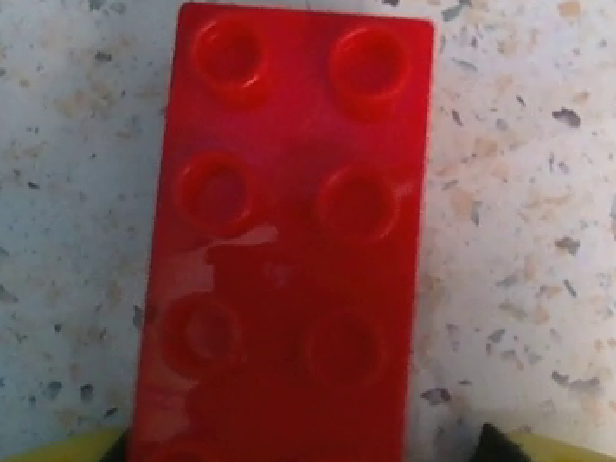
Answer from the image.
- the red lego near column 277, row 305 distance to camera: 7.7 cm
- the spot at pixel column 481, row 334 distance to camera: 9.6 cm
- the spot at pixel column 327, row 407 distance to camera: 7.6 cm
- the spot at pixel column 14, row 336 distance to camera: 9.9 cm
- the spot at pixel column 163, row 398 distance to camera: 7.7 cm
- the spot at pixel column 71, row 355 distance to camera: 9.8 cm
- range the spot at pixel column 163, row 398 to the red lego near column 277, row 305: 1.7 cm
